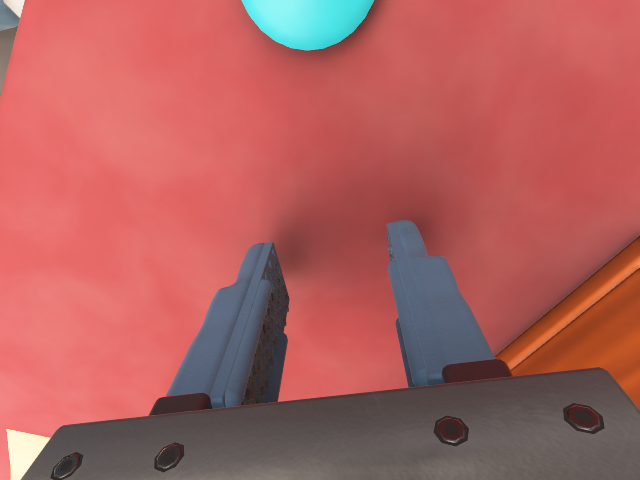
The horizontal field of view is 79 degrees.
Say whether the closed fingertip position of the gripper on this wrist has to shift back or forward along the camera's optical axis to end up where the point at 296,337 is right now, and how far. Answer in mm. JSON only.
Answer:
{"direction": "forward", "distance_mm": 37}

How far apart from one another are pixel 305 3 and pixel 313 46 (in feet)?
0.040

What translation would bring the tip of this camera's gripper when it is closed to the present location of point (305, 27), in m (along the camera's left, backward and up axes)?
(0.011, 0.033, 0.075)

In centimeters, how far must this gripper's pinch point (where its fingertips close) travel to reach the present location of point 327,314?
3.9

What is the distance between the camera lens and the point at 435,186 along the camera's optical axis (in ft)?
0.500

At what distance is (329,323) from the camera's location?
18.5 cm

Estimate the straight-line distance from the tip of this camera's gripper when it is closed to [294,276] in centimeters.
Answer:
2.8

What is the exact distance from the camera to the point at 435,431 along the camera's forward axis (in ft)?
0.184

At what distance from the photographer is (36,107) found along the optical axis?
14.5 cm

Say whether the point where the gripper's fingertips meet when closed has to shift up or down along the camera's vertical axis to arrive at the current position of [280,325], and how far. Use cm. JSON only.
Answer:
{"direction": "down", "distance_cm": 2.1}

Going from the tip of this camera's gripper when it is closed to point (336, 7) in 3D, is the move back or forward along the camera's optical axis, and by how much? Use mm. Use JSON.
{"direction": "back", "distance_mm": 35}

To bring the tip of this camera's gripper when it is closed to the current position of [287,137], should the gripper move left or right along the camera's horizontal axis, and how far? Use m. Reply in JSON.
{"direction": "left", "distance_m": 0.018}

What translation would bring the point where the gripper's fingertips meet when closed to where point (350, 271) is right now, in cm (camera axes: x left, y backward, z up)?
(-0.7, -1.8, -0.5)

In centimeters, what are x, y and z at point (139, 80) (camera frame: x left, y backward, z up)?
(6.4, -13.9, 5.7)

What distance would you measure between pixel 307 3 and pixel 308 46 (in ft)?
0.039

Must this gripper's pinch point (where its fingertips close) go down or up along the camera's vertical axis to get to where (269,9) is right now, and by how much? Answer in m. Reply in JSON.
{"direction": "up", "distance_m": 0.079}

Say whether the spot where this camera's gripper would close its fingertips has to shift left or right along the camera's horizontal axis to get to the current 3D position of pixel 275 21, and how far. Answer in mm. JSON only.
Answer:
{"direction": "left", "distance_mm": 20}

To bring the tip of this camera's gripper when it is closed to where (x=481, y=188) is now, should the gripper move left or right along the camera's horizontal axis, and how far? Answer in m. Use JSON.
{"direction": "right", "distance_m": 0.057}

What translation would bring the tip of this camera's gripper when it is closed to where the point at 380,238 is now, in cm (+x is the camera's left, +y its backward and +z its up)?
(-1.9, -1.0, 1.0)

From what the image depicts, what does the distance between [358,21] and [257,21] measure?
0.032 metres
